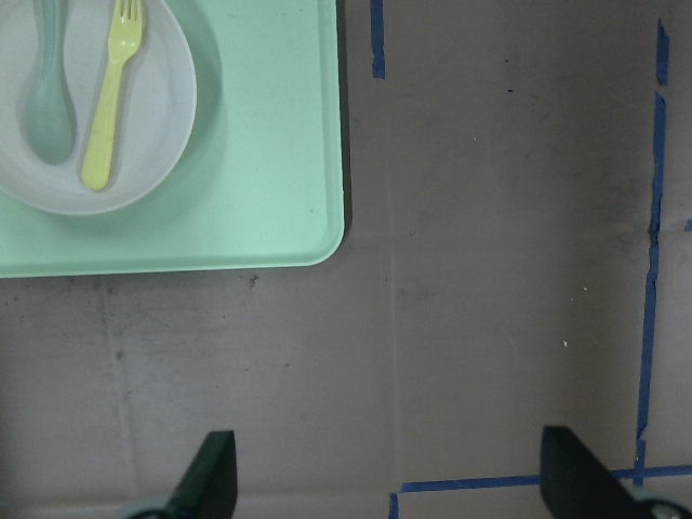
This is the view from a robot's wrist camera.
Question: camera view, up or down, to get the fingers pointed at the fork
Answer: up

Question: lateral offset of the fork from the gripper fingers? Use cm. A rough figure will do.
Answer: left 19

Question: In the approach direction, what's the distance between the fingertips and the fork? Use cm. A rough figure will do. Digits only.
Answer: 25

